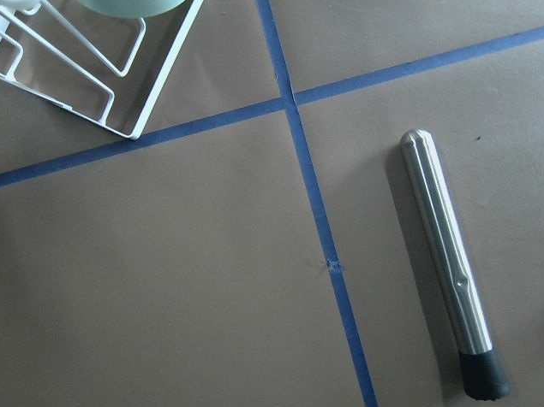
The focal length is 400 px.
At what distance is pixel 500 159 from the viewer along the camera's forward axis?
0.31 metres

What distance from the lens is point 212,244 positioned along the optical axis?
1.023 ft

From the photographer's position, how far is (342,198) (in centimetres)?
31.2

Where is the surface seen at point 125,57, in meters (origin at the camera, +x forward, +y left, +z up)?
(0.306, 0.112, 0.112)

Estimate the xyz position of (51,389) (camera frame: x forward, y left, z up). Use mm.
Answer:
(311, 173, -147)

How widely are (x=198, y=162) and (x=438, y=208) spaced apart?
0.606ft

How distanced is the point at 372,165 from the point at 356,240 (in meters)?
0.06

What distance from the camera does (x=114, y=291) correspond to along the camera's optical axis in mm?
311

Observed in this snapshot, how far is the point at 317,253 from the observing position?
31.3 centimetres

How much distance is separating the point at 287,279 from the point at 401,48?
20.1cm

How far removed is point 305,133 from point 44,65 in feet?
0.69

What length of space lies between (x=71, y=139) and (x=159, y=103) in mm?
74

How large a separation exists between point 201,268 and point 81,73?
177 millimetres

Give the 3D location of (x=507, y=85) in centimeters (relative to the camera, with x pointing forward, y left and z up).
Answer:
(31.2, -18.5, 9.3)

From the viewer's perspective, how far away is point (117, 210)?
31.0 cm

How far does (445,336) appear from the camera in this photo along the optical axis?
315 mm

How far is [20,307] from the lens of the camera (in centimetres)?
31.0

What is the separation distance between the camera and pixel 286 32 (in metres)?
0.31
